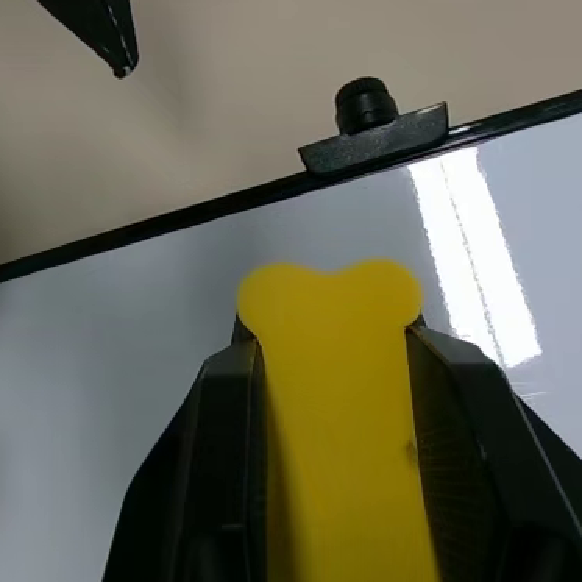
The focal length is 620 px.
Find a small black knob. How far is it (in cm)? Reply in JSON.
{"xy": [365, 106], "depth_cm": 13.8}
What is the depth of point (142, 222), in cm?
14.7
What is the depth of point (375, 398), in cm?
9.5
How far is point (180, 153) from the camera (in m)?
0.16
